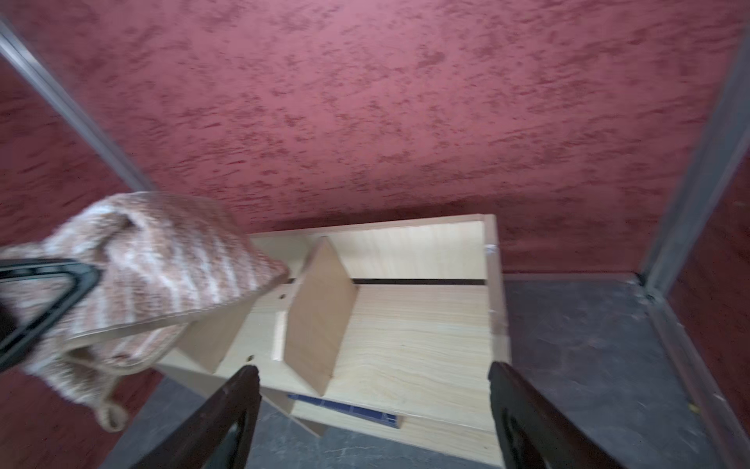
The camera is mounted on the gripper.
The cloth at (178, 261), left of the hand or right of it? -> Left.
How much approach distance remains between the fingertips and the cloth (inches)? Say it as you would aloud. -> Four inches.
